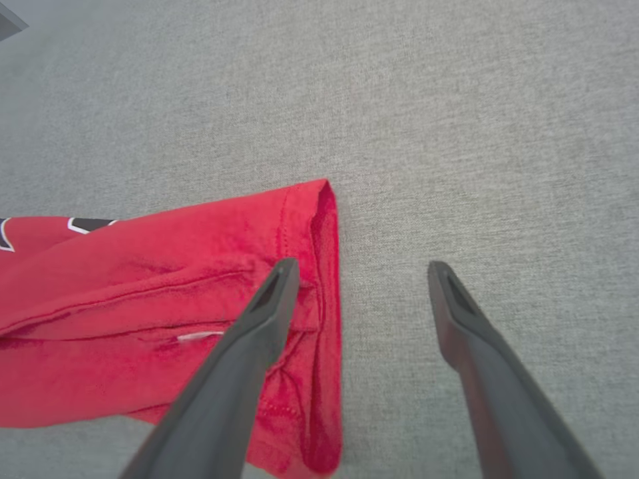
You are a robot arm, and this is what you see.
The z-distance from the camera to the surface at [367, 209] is 16.2 cm.
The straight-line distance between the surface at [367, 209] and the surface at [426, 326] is 6.2 cm.
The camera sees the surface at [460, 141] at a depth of 15.5 cm.
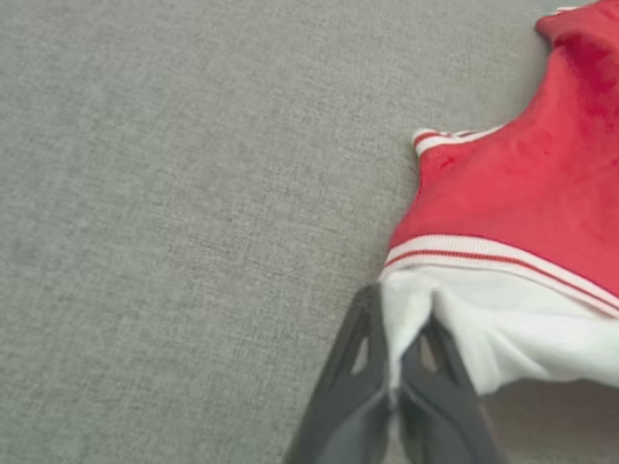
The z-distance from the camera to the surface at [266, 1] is 29.1 cm.
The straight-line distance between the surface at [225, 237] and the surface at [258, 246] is 1.2 cm.
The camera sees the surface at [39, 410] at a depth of 15.3 cm.
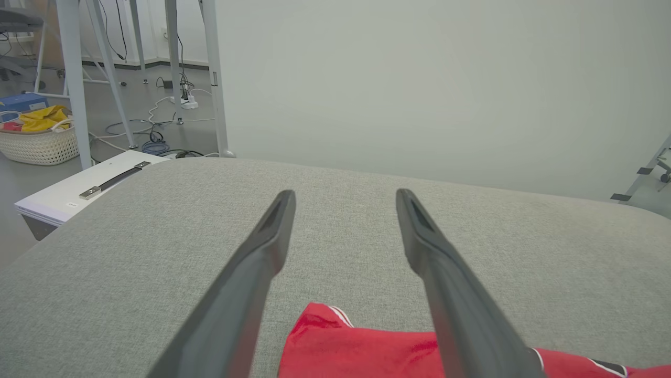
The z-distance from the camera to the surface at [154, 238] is 28.4 cm.
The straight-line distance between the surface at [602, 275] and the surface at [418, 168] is 45.6 cm.
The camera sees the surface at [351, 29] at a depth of 55.7 cm.
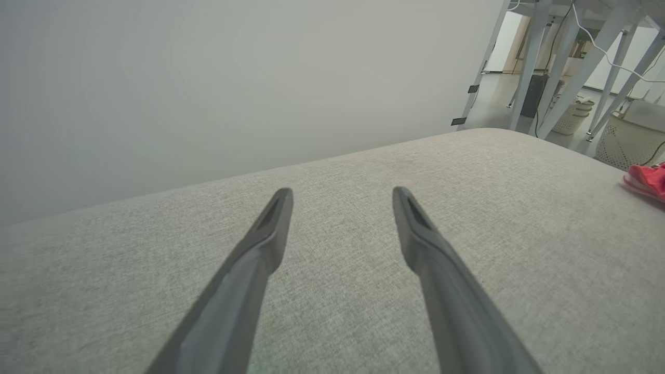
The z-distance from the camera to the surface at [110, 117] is 33.0 cm.
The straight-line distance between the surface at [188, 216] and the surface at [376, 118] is 48.1 cm.
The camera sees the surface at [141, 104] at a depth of 34.5 cm.
